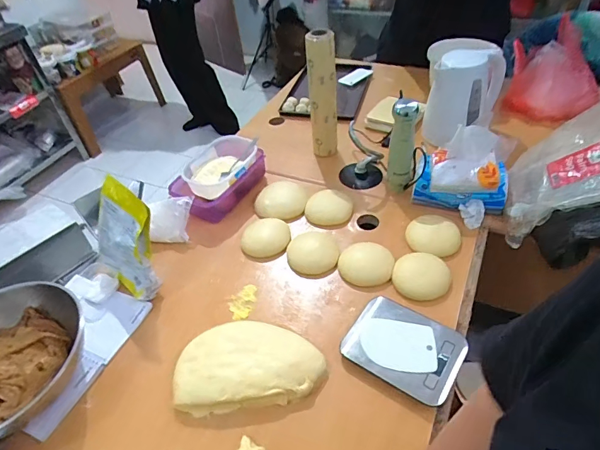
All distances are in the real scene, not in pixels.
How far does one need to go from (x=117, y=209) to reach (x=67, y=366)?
10.77 inches

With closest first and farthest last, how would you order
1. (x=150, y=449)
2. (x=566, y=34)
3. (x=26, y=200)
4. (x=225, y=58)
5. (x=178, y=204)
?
(x=150, y=449) < (x=178, y=204) < (x=566, y=34) < (x=26, y=200) < (x=225, y=58)

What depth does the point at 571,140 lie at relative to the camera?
808 mm

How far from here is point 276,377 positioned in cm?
60.4

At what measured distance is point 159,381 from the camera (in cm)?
65.1

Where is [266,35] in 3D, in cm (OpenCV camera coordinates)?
(-19.9, -114.1, 242.0)

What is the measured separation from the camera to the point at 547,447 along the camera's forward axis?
21.1 cm

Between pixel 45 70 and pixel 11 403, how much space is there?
6.071 ft

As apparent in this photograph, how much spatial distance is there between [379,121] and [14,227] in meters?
0.925

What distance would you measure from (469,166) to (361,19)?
2056 millimetres

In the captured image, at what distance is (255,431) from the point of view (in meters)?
0.582

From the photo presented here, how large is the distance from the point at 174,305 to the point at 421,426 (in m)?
0.464

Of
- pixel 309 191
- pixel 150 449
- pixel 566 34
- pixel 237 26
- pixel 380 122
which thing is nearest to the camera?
pixel 150 449

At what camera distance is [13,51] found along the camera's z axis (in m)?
1.835

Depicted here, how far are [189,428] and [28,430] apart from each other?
0.790 feet

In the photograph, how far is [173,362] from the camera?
2.224 ft

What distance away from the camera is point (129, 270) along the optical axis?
0.775 m

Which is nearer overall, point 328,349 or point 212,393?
point 212,393

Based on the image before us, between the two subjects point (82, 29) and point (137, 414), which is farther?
point (82, 29)

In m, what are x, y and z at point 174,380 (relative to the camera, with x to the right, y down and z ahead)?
(-0.196, 0.242, 0.625)

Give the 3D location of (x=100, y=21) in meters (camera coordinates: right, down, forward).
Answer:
(-1.079, -1.099, 2.173)

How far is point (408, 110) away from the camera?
0.793m

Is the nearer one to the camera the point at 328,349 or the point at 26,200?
the point at 328,349
